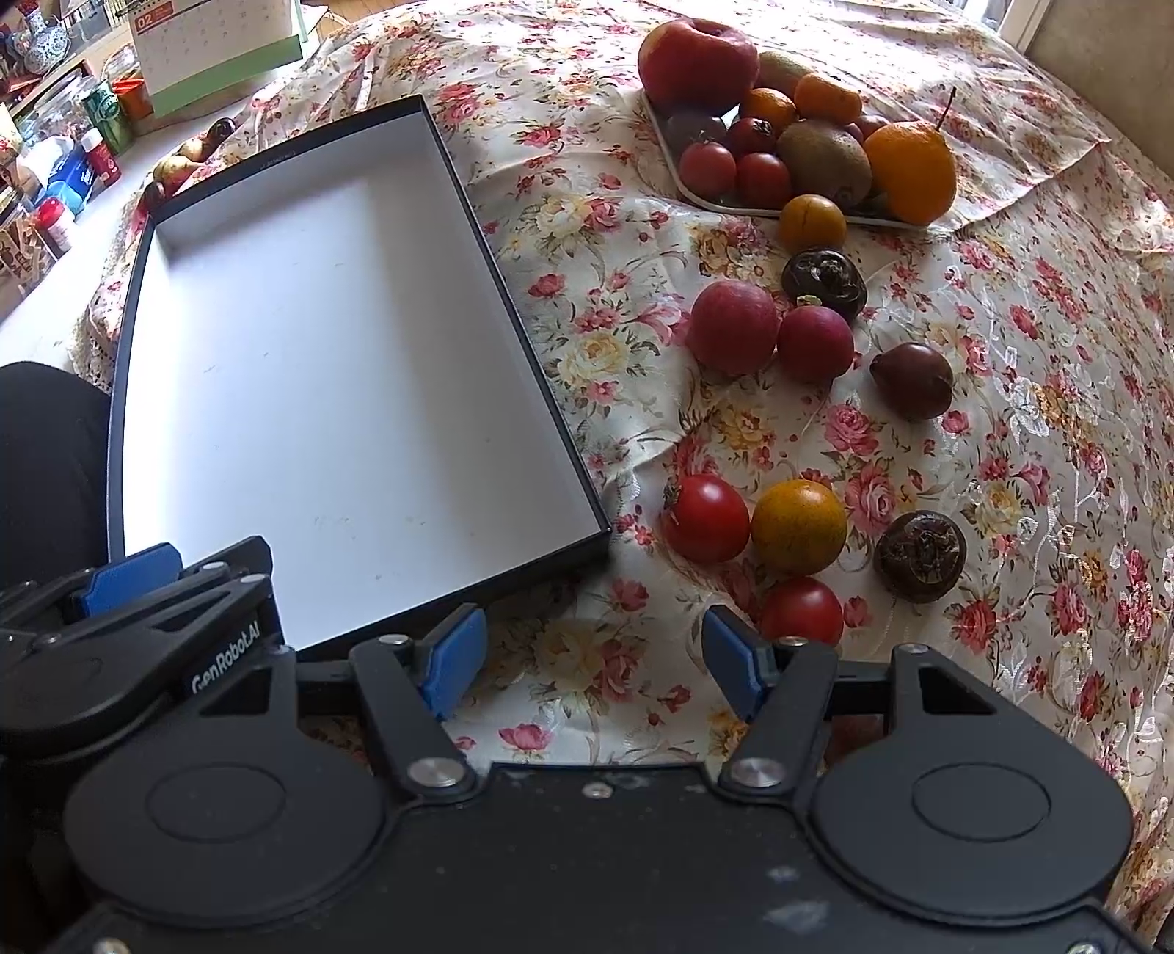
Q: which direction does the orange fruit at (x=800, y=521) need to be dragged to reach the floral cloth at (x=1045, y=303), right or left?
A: Right.
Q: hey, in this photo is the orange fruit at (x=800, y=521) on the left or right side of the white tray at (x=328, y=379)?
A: Right.
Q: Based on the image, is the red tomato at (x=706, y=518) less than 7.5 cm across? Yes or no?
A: Yes.
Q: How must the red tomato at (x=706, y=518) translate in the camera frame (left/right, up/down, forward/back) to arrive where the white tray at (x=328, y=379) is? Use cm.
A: Left: 17.9 cm, up: 6.6 cm, forward: 4.5 cm.
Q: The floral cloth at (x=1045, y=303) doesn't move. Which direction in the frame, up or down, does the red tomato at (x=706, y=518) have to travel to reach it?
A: Up.
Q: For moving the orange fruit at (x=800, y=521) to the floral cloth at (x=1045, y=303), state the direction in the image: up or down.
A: Up.
